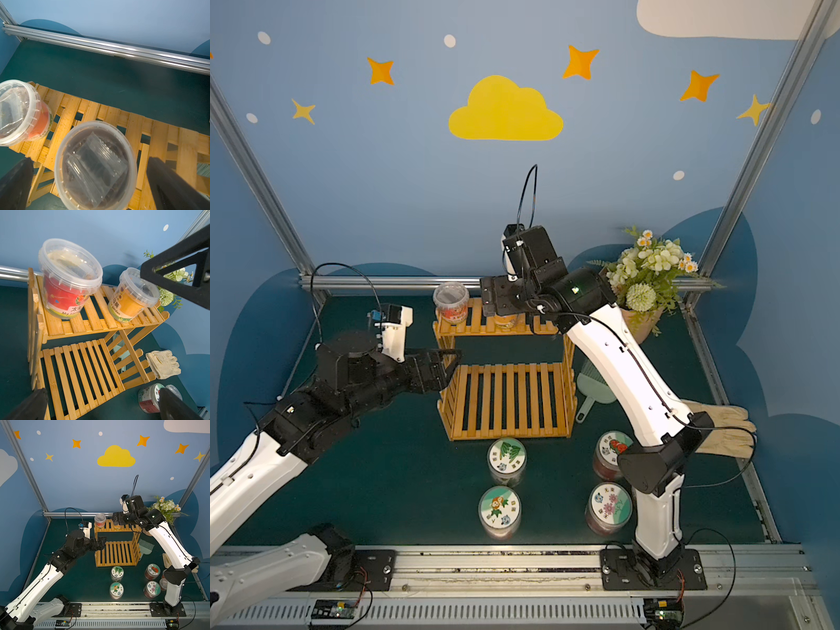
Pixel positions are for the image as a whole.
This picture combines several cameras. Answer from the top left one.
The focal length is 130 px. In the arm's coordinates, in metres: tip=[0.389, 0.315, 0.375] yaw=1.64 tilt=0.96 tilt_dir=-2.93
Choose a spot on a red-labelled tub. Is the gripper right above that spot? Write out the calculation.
Red-labelled tub: pixel (11, 111)
Where the gripper would land: (92, 167)
Error right in the picture ≈ -0.090 m
Error up in the picture ≈ 0.048 m
Picture right, in the arm's axes = (cos(yaw), sin(yaw)) = (cos(1.64), sin(1.64)) = (-0.069, 0.998)
Picture up, in the arm's axes = (-sin(yaw), cos(yaw)) = (-0.998, -0.069)
Move = error right × picture right + error up × picture up = -0.090 × (-0.069, 0.998) + 0.048 × (-0.998, -0.069) = (-0.042, -0.093) m
Goal = tip + move = (0.389, 0.315) + (-0.042, -0.093) = (0.347, 0.222) m
Length of the move = √((-0.042)² + (-0.093)²) = 0.102 m
Lined up (within 0.02 m)? 0.102 ≥ 0.02, so no
